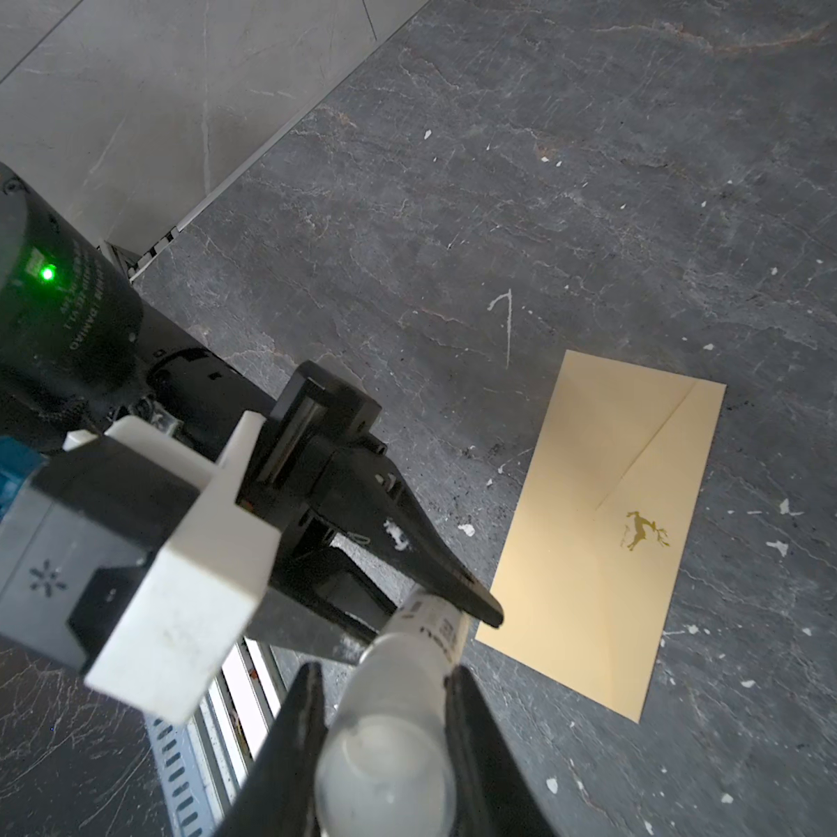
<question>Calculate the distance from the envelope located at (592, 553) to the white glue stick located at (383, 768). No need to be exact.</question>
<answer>30 centimeters</answer>
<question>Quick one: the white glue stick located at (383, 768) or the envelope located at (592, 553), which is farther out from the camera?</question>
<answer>the envelope</answer>
